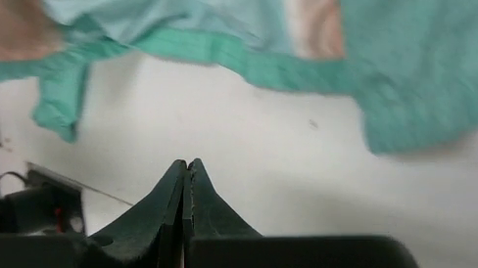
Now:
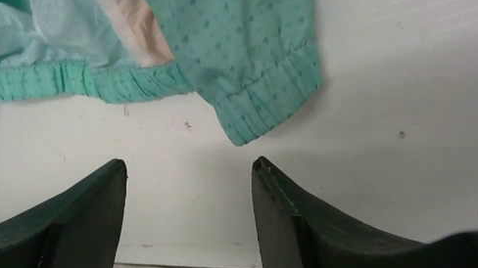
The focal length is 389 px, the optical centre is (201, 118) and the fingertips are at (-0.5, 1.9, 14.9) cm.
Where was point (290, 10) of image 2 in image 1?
[476, 41]
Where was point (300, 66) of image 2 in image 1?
[465, 97]
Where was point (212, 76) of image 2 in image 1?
[379, 81]
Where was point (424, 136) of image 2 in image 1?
out of view
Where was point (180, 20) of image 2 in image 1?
[365, 20]
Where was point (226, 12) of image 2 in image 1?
[414, 24]
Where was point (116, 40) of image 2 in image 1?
[277, 27]
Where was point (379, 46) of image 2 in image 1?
out of view
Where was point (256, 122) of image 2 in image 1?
[404, 136]
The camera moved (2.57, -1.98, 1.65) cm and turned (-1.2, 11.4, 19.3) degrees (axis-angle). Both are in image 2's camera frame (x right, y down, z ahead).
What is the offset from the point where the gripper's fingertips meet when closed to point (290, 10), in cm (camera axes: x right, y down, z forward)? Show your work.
In image 1: (476, 41)
Lens distortion: too large to triangulate
Depth by eye ≈ 14.9 cm
Right of the camera = (x − centre x) × depth / focal length = (290 − 201) × 14.9 / 389 = 3.4 cm
Down from the camera = (y − centre y) × depth / focal length = (10 − 118) × 14.9 / 389 = -4.1 cm
Offset = (right, down, depth) − fingertips = (3.4, -4.1, 14.9) − (-0.5, 1.9, 14.9) = (3.9, -6.0, 0.0) cm
Would the fingertips close on that exact spot? no
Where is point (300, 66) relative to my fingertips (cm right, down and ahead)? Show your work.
In image 1: (465, 97)
Lens distortion: too large to triangulate
Depth by eye ≈ 15.3 cm
Right of the camera = (x − centre x) × depth / focal length = (300 − 201) × 15.3 / 389 = 3.9 cm
Down from the camera = (y − centre y) × depth / focal length = (66 − 118) × 15.3 / 389 = -2.0 cm
Offset = (right, down, depth) − fingertips = (3.9, -2.0, 15.3) − (-0.5, 1.9, 14.9) = (4.4, -3.9, 0.4) cm
Would the fingertips close on that exact spot? no
